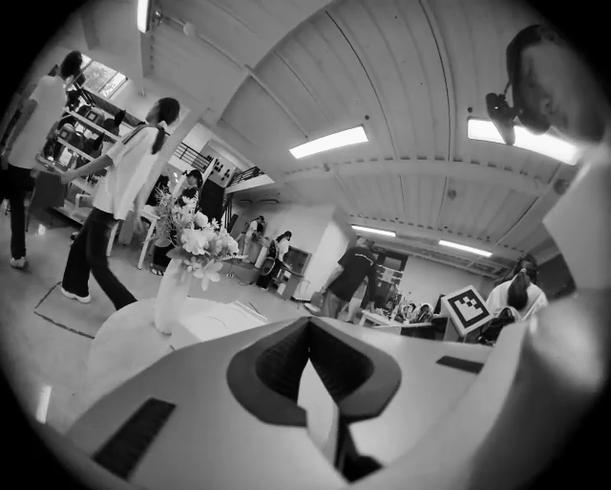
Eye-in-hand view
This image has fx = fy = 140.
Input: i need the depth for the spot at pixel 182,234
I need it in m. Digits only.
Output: 0.23
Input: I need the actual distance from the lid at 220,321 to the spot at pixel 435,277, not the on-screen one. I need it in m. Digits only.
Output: 5.39
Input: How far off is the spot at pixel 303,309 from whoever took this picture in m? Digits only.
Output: 3.19
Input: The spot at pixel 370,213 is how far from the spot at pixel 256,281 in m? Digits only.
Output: 3.42
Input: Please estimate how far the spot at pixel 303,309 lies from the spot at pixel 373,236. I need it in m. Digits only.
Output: 3.08
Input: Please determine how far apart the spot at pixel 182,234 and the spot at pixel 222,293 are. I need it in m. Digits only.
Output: 2.36
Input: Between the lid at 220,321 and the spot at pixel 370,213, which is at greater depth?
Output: spot at pixel 370,213
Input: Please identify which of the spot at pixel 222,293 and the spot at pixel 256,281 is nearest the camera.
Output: spot at pixel 222,293
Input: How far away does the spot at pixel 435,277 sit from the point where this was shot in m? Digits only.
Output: 3.51
